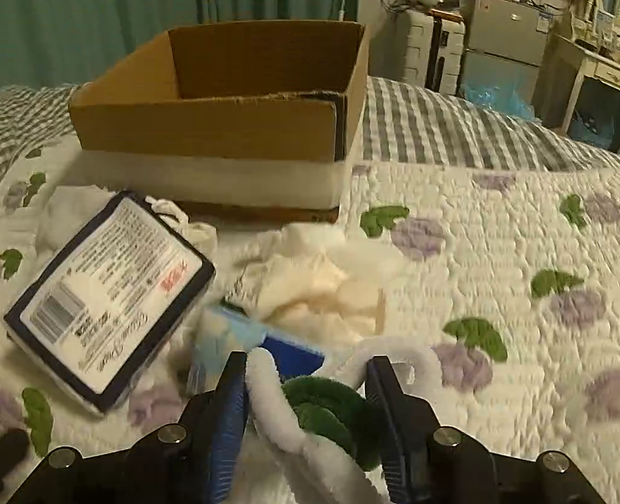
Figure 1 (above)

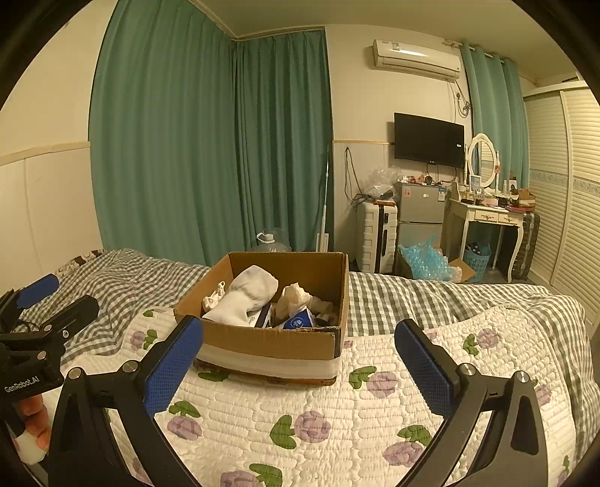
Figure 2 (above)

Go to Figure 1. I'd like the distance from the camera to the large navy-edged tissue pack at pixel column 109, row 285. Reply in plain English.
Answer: Looks like 7.5 inches.
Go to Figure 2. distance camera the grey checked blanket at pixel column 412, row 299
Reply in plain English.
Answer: 16.9 inches from the camera.
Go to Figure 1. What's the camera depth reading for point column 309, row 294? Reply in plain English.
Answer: Somewhere near 8.3 inches.
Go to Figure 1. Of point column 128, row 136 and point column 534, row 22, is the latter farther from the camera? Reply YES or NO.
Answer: YES
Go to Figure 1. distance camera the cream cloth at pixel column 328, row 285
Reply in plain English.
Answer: I'd estimate 8.5 inches.
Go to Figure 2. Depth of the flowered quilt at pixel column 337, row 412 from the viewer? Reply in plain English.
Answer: Roughly 9.4 inches from the viewpoint.
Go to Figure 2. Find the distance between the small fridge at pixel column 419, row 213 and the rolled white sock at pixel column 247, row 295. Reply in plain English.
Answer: Roughly 65.9 inches in a straight line.
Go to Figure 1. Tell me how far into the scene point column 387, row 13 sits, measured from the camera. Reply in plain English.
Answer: 66.9 inches or so.
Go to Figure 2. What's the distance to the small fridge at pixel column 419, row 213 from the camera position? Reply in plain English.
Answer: About 63.3 inches from the camera.
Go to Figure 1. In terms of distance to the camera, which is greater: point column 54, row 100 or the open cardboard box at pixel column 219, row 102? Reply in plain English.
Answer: Point column 54, row 100, I'd say.
